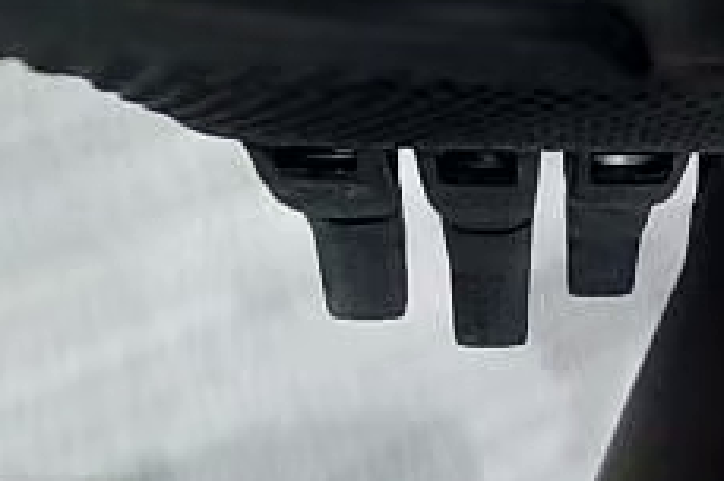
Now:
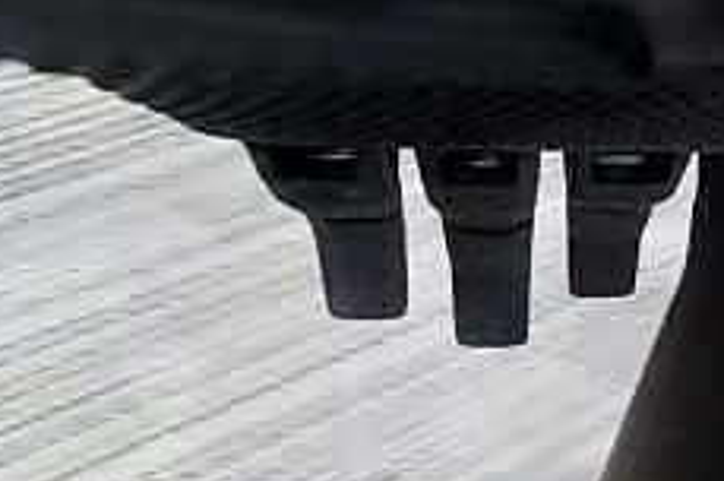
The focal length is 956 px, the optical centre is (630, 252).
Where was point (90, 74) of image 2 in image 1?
on the gripper
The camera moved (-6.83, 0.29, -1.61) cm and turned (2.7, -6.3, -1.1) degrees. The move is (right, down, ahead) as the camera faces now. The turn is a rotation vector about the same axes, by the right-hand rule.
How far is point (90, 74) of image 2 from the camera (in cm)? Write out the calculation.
Same point in image 1: it moves with the camera, so can't triangulate
Estimated depth ≈ 7.8 cm
